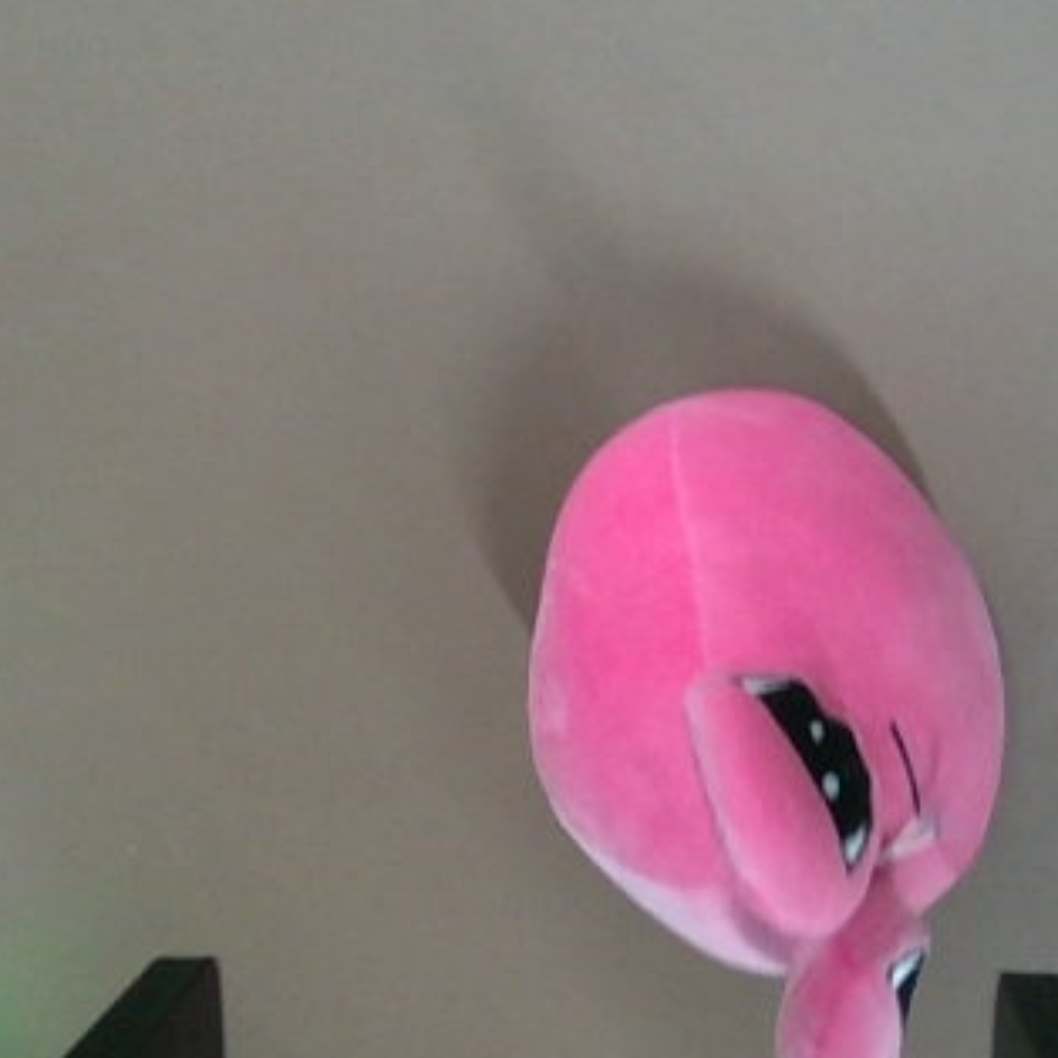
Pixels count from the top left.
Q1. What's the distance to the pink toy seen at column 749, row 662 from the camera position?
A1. Roughly 33.7cm.

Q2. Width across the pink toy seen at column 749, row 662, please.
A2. Roughly 14.2cm.

